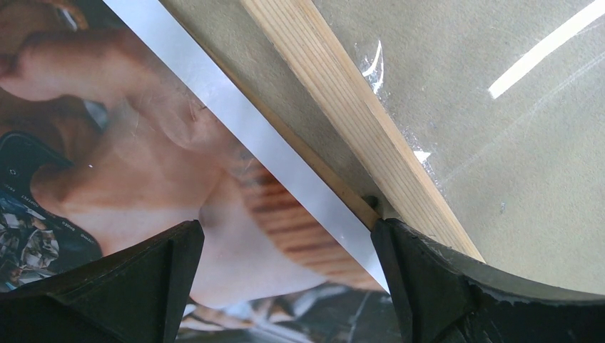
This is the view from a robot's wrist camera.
| the phone fingertip range (m) | 0.133 |
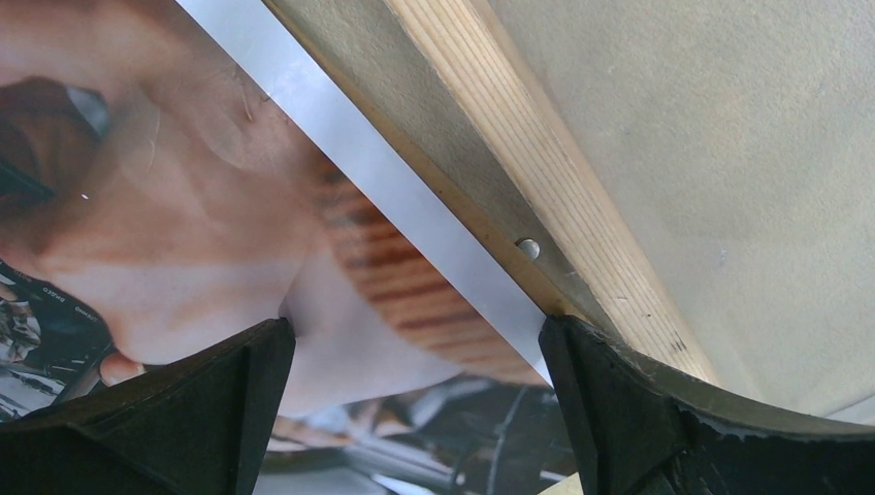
| the phone fingertip range (m) | 0.127 |
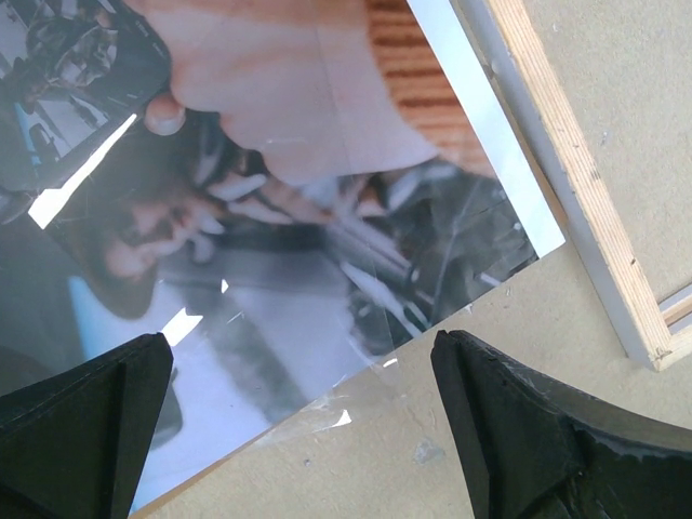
| the phone fingertip range (m) | 0.163 |
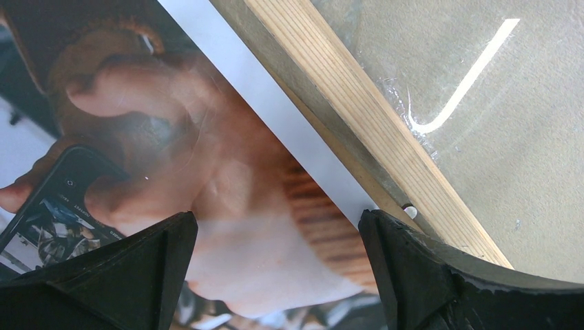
| the phone fingertip range (m) | 0.127 |
